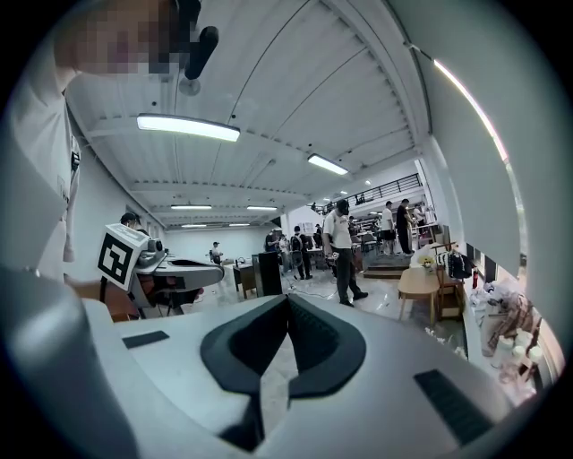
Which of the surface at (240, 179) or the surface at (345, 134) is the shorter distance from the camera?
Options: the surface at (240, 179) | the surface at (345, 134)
the surface at (345, 134)
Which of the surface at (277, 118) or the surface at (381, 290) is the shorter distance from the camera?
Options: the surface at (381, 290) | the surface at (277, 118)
the surface at (277, 118)
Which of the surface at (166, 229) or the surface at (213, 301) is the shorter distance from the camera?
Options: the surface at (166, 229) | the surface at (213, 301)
the surface at (213, 301)
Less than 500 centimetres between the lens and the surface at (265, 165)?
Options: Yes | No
Yes
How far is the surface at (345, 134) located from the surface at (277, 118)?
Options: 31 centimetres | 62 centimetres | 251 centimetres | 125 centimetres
125 centimetres
